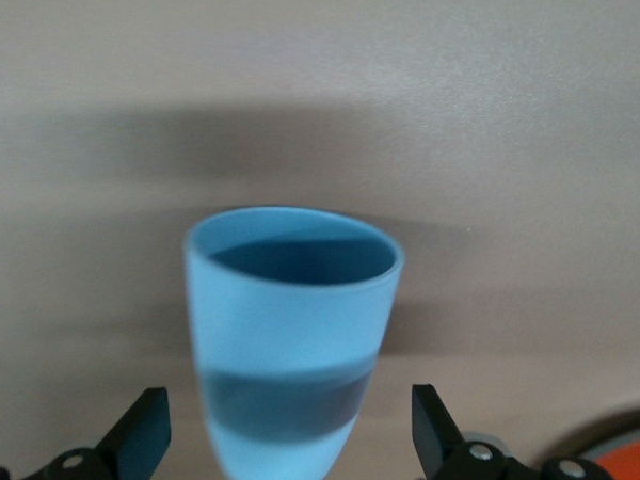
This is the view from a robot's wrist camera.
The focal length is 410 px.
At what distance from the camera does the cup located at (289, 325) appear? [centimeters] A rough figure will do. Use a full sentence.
Along the camera's viewing axis, the cup located at (289, 325) is 13 cm out.
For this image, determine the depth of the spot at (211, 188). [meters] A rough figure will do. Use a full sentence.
The depth of the spot at (211, 188) is 0.18 m.
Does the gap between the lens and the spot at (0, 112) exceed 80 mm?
Yep.
